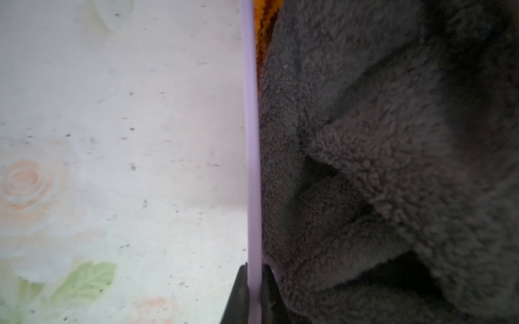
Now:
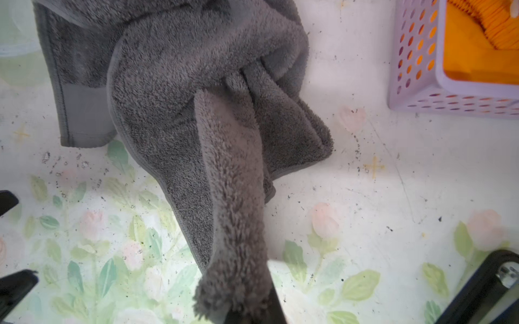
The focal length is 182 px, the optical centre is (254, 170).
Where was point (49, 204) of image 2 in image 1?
out of view
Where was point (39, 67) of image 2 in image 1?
out of view
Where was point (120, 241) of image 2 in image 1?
out of view
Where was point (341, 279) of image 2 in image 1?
out of view
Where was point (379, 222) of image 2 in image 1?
out of view
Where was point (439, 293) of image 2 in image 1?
out of view
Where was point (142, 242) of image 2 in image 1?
out of view
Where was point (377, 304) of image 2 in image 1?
out of view
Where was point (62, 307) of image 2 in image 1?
out of view
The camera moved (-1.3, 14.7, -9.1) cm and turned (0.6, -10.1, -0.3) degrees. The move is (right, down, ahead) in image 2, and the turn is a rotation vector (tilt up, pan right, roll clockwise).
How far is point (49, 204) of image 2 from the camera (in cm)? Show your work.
Match in image 1: out of view, so can't triangulate
Depth: about 28.1 cm
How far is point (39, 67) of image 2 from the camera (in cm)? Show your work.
Match in image 1: out of view, so can't triangulate
Depth: about 29.5 cm
